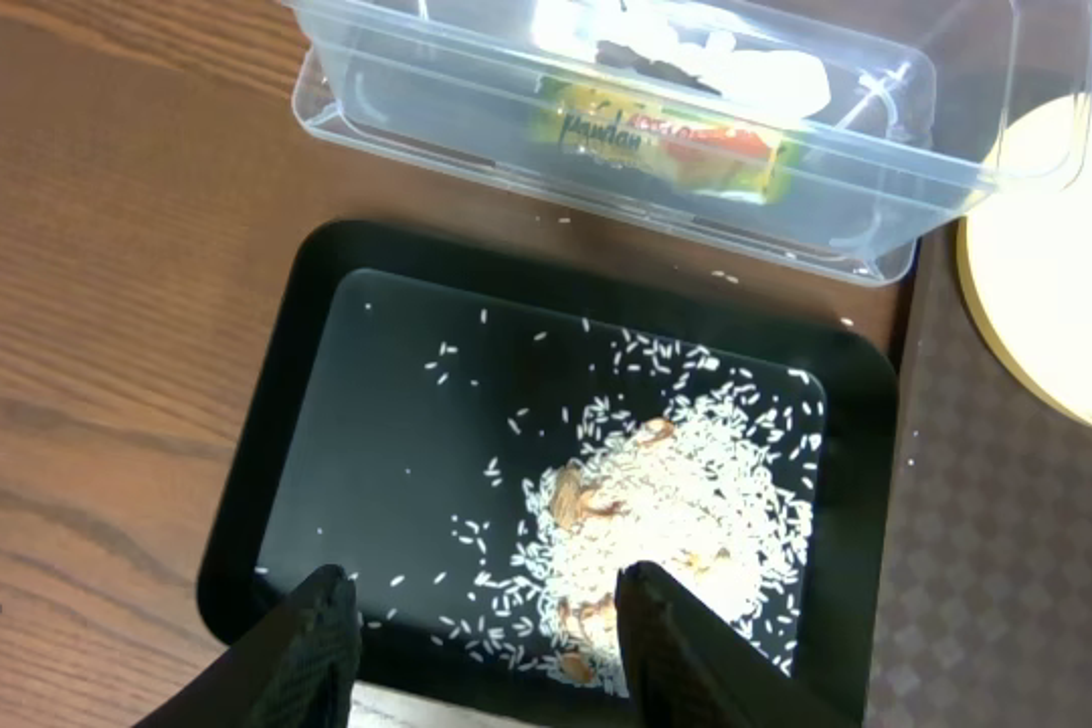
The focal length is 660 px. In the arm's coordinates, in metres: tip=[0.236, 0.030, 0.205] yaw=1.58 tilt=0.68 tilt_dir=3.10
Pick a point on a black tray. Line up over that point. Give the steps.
Black tray: at (365, 451)
Spot straight below the gripper: (457, 542)
Offset right in the picture ≈ -0.044 m
Offset up in the picture ≈ 0.041 m
Picture right, in the arm's axes = (cos(yaw), sin(yaw)) = (cos(1.58), sin(1.58)) = (-0.009, 1.000)
Picture up, in the arm's axes = (-sin(yaw), cos(yaw)) = (-1.000, -0.009)
Move = offset right · picture right + offset up · picture up = -0.044 · (-0.009, 1.000) + 0.041 · (-1.000, -0.009) = (-0.041, -0.044) m
Target = tip + move = (0.236, 0.030) + (-0.041, -0.044) = (0.195, -0.014) m
Length of the move = √((-0.041)² + (-0.044)²) = 0.060 m
Already lined up (within 0.02 m)? 0.060 ≥ 0.02, so no
